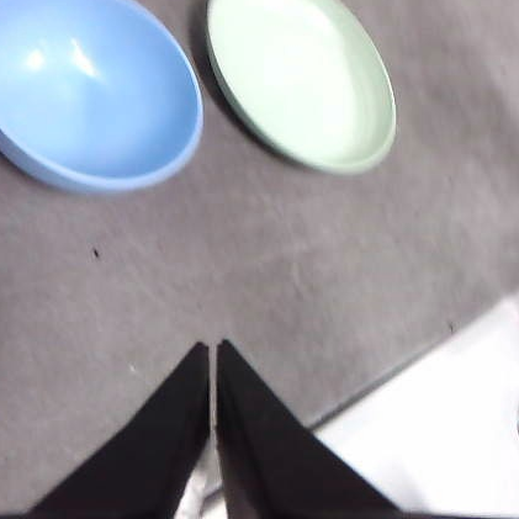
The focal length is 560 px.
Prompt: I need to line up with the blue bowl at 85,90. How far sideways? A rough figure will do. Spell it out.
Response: left: eighty-five millimetres

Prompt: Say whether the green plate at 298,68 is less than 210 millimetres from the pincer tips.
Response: no

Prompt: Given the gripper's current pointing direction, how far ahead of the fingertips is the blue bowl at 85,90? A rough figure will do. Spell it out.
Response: two hundred sixty-eight millimetres

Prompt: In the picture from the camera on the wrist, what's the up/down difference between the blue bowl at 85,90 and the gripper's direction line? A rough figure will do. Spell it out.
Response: up: twenty-five millimetres

